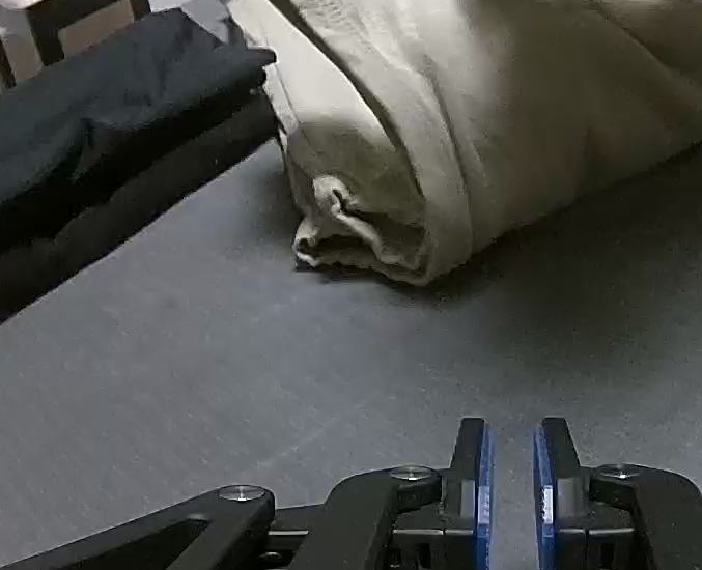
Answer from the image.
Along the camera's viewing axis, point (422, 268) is 279 mm out.
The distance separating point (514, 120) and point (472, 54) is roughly 28 mm.
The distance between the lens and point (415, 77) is 250 mm.
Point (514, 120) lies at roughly 258 mm from the camera.
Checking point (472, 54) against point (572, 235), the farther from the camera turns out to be point (572, 235).
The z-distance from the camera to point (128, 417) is 266 mm.
